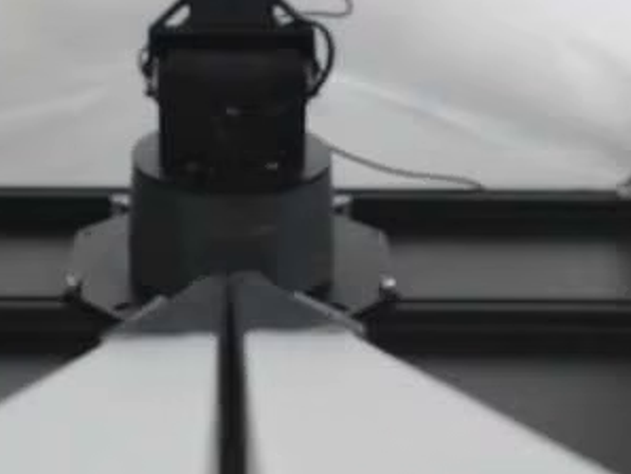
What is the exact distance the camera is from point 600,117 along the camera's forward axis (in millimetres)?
965

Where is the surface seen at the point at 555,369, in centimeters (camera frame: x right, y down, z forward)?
(13.4, 7.4, 76.0)

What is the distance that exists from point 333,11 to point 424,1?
6.2cm

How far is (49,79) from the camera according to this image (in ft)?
3.026

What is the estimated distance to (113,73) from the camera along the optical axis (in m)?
0.924

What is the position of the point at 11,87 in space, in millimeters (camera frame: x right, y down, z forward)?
(-209, -103, 923)

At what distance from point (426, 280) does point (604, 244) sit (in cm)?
13.4

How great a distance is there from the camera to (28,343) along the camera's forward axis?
77.2cm

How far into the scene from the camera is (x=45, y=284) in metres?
0.836

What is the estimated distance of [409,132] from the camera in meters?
0.963

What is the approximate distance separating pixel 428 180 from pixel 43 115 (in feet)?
0.911

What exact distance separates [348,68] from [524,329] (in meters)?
0.247

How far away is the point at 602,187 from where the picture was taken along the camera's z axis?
3.232 ft

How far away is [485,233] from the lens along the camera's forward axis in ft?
3.015

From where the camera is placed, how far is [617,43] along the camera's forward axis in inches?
37.13

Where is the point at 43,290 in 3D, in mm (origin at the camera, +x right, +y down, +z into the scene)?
(-167, 33, 825)

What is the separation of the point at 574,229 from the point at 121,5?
1.119 ft

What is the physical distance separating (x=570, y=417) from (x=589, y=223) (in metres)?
0.246
